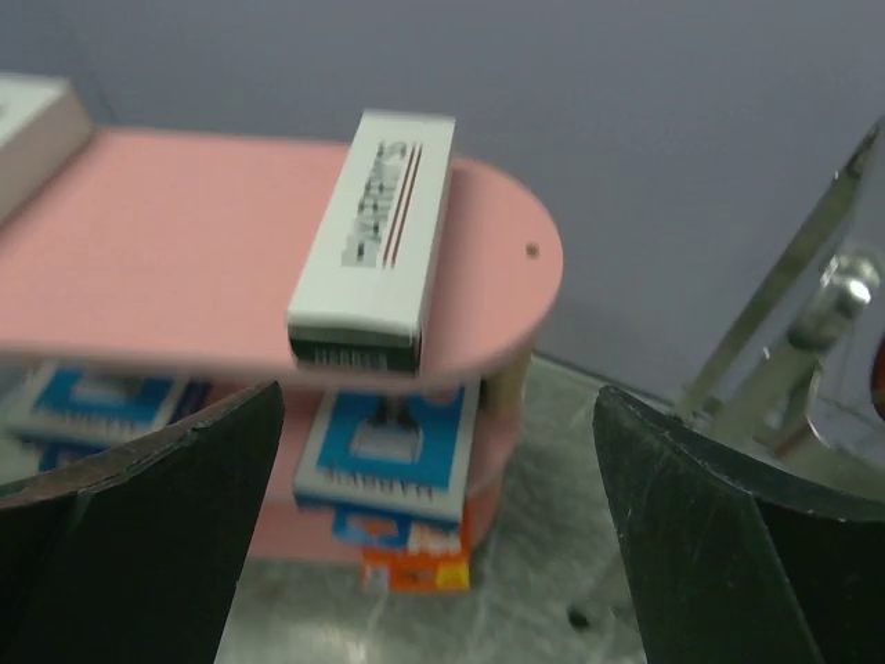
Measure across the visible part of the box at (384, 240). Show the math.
Physical size ≈ 5.7 cm
Edges: (318, 230), (435, 249)
Size in pixels = √((435 - 318)² + (249 - 230)²) = 119 px
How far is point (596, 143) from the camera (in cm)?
46.9
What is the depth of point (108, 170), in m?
0.34
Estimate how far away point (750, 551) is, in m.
0.07
